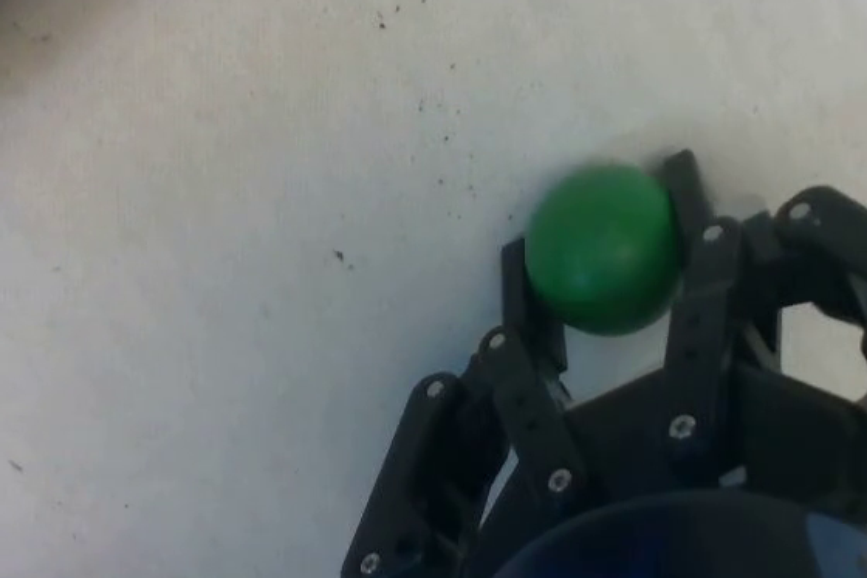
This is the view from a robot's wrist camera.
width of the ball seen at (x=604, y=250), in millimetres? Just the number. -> 39
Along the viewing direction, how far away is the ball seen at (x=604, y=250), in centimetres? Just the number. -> 22.6
